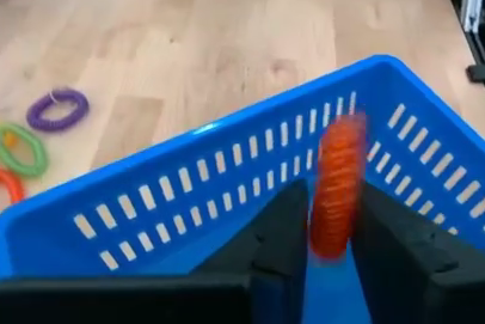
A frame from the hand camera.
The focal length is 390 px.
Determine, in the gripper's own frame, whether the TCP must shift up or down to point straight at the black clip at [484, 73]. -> Down
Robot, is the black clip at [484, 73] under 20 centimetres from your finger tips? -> No
